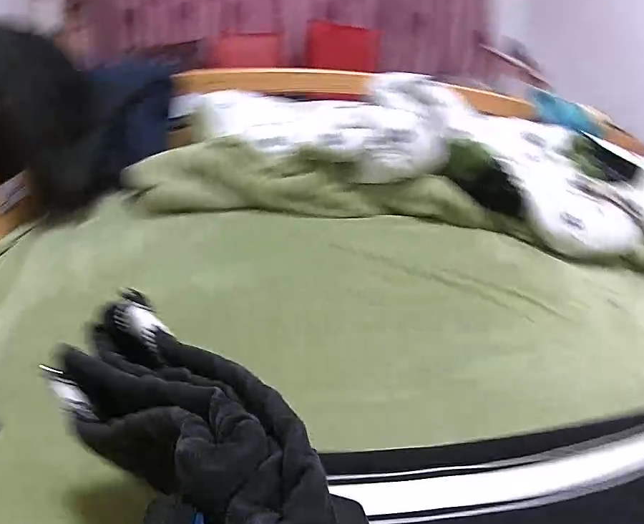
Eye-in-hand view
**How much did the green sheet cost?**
The photo can't show what the green sheet cost, so I can't tell.

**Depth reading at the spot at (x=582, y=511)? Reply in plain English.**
Looks like 0.256 meters.

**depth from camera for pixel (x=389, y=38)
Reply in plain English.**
Depth: 2.243 meters.

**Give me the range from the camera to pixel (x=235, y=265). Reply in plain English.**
I'd estimate 0.613 meters.

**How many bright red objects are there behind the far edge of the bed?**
There are two bright red objects behind the far edge of the bed.

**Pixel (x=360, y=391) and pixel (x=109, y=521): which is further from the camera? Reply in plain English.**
Pixel (x=360, y=391).

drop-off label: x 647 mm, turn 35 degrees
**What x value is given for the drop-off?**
The x value given for the drop-off is 647 mm.

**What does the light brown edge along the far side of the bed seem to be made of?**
Wood

